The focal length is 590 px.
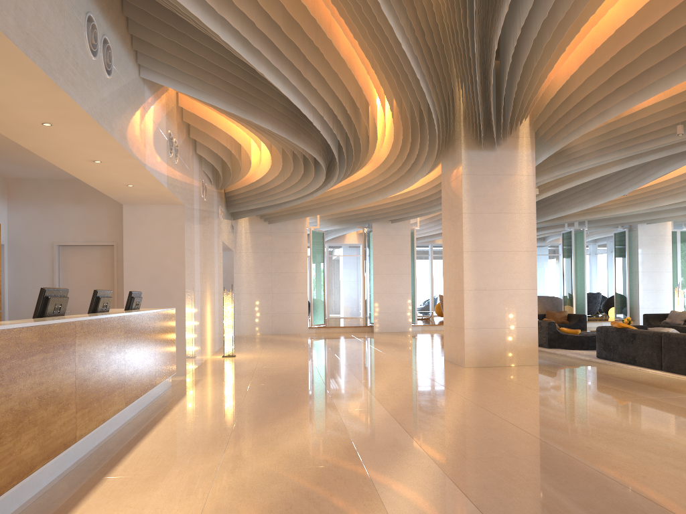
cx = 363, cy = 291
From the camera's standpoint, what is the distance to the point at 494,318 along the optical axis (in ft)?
31.7

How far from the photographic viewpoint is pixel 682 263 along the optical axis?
21103mm

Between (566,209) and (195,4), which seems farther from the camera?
(566,209)

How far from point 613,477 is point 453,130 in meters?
7.37

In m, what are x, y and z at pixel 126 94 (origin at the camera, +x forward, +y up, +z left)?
(5.68, 1.88, 2.27)

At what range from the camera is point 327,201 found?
1611cm

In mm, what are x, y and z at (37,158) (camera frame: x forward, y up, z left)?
(7648, 1705, 4202)

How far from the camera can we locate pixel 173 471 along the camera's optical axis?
13.3ft

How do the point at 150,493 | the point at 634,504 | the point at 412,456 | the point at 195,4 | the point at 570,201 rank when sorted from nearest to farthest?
the point at 634,504 < the point at 150,493 < the point at 412,456 < the point at 195,4 < the point at 570,201

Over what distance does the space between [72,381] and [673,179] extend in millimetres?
14511

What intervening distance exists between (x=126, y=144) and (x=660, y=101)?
7.39 m

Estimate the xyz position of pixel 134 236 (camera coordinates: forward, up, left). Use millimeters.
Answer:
(8929, 823, 3435)

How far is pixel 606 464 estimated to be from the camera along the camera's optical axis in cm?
408

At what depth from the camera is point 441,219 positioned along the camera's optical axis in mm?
20538

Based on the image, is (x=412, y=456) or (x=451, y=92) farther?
(x=451, y=92)

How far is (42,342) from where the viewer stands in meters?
3.63

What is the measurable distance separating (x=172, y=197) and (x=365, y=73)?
319cm

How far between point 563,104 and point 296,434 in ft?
20.5

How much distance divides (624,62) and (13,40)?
612cm

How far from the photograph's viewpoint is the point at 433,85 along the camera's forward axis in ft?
23.9

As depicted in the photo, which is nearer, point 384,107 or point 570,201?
point 384,107

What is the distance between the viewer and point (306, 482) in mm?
3775

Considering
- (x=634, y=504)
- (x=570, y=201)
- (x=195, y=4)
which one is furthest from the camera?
(x=570, y=201)
